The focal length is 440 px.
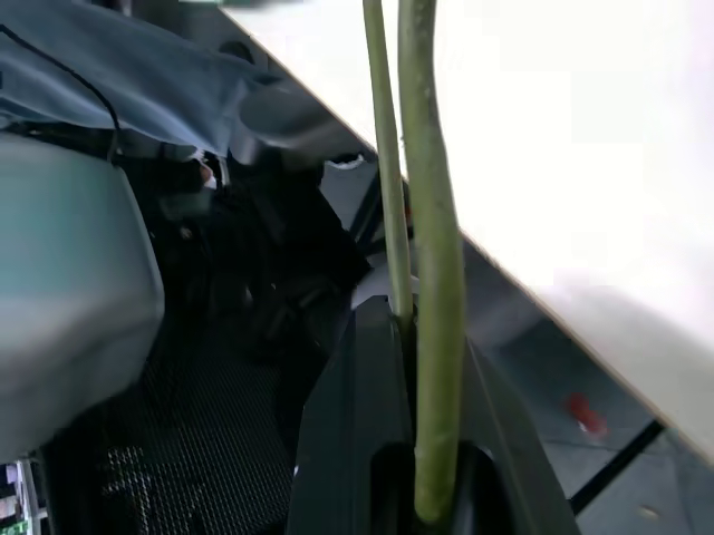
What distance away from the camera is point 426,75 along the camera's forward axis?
5.6 cm

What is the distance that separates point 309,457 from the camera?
60 mm

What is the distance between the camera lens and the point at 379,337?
0.07m

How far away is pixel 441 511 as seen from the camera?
0.06 m

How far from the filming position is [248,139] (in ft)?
1.36

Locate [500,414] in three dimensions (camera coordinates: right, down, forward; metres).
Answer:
(0.022, 0.022, 0.064)

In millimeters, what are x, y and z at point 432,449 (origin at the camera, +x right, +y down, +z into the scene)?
(10, 24, 56)

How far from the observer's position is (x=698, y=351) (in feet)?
0.44

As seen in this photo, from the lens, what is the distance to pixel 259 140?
410 mm

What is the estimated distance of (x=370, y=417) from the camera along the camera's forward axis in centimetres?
6.3

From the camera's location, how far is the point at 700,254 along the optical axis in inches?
5.22

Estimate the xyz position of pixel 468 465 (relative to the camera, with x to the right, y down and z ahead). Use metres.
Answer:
(0.016, 0.027, 0.059)
